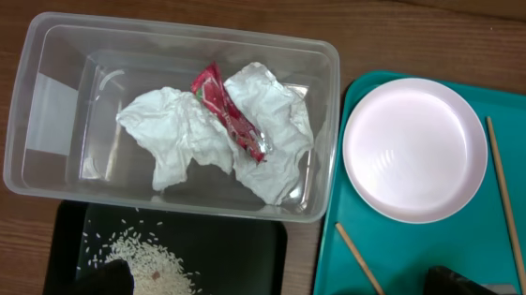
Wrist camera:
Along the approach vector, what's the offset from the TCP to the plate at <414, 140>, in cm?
roughly 31.4 centimeters
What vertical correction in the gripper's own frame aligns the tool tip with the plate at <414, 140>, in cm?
7.3 centimeters down
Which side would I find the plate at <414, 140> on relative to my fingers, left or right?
right
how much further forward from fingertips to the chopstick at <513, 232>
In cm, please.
roughly 25.2 centimeters
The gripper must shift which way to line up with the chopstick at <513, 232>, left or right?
right
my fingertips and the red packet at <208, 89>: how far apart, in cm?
roughly 30.9 centimeters
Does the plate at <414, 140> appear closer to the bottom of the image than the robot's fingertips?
no
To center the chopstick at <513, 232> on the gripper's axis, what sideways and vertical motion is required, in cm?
31.0 centimeters to the right; 17.9 centimeters down
